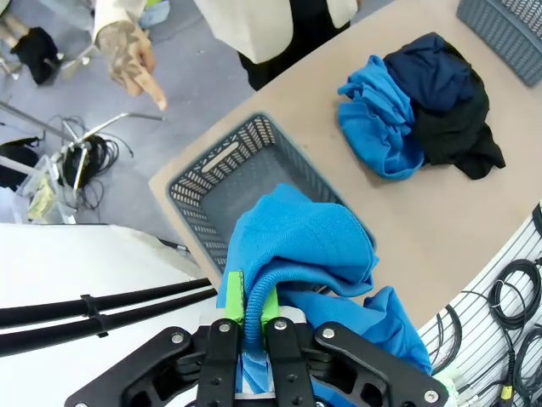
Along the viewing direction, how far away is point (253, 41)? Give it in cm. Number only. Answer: 65.2
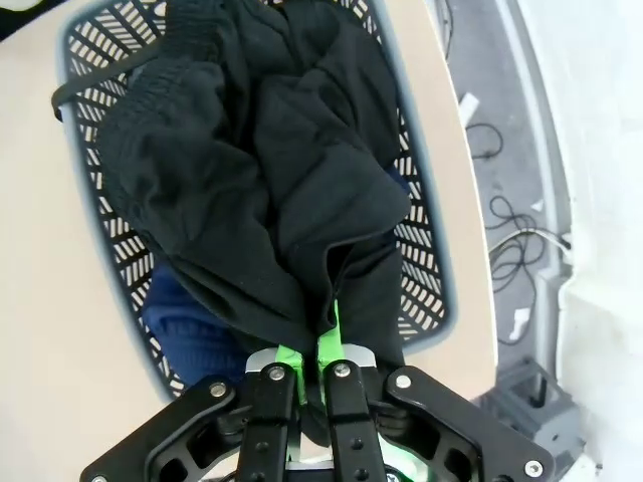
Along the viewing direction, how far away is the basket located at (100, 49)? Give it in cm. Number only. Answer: 22.4
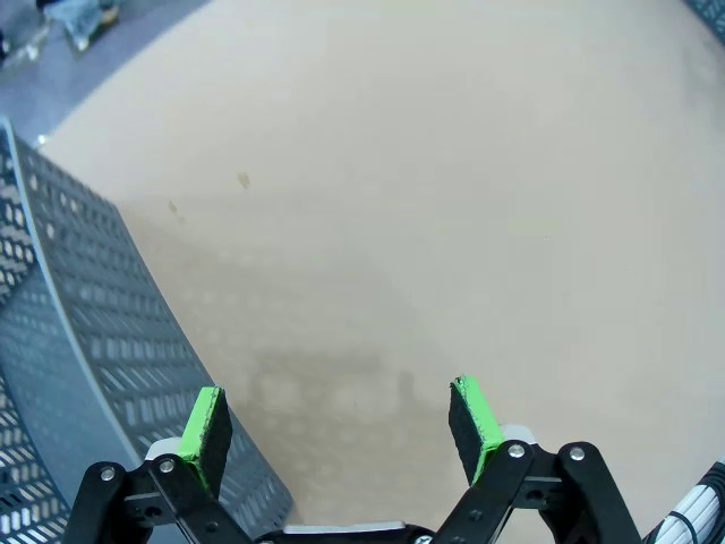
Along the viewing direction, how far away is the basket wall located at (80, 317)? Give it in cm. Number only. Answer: 15.6
